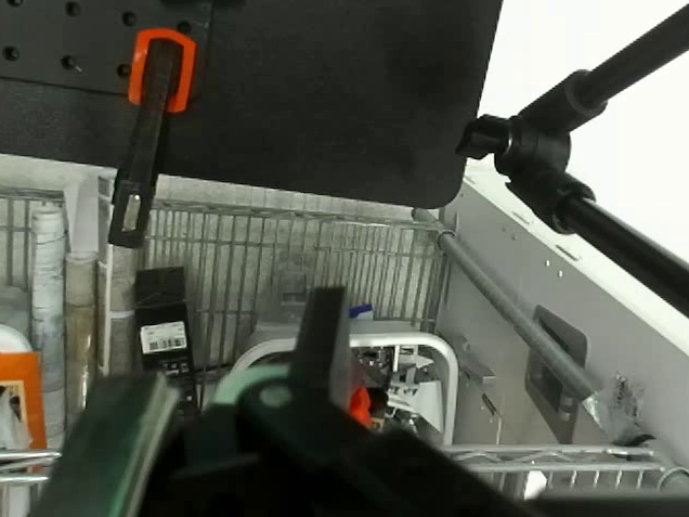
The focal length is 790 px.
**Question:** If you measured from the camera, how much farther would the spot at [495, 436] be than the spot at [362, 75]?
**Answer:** Around 23.7 inches deeper.

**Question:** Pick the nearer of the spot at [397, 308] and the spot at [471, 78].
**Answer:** Should be the spot at [471, 78].

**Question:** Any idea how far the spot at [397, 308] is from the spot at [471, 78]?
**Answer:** 31.8 inches or so.

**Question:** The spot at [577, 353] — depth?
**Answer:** Around 31.2 inches.

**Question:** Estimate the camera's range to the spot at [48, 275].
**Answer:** 41.8 inches, roughly.

